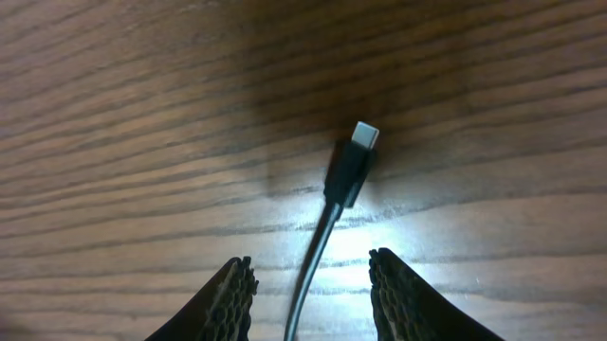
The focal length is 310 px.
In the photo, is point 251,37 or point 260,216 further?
point 260,216

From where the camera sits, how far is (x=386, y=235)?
118 mm

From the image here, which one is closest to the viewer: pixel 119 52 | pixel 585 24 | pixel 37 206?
pixel 585 24

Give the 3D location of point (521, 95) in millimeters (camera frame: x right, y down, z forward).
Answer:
(69, -23, 96)

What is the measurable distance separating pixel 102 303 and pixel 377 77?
165 millimetres

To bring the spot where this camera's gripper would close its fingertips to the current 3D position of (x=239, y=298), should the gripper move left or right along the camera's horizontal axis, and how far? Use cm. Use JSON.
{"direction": "left", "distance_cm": 1.8}

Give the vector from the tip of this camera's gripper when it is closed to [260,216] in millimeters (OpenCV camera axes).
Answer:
(-16, -16, 28)

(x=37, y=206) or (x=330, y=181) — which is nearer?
(x=330, y=181)

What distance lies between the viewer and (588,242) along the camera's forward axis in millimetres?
107

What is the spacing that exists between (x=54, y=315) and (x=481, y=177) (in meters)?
0.212

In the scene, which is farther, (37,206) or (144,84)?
(37,206)

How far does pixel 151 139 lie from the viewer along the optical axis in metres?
0.119

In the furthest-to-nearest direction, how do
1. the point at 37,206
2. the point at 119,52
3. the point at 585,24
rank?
the point at 37,206 → the point at 119,52 → the point at 585,24

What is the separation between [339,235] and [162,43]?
0.312ft

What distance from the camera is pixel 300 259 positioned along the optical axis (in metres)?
0.126

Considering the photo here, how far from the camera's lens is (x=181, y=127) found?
0.115 m

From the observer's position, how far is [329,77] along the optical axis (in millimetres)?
102

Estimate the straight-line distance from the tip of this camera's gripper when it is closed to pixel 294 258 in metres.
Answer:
0.032

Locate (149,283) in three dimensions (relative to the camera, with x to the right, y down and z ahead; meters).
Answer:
(-0.071, 0.054, 0.143)

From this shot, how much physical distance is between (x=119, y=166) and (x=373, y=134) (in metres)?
0.101

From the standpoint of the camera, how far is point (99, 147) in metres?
0.123

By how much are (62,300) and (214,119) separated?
0.132 metres

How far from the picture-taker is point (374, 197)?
113 mm

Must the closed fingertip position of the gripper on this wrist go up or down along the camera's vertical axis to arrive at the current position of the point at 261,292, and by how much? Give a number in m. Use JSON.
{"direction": "down", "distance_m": 0.019}

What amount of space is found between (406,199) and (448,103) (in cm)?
3.6

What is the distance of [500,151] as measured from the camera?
0.102m

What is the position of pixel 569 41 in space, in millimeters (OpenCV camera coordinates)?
(79, -37, 89)
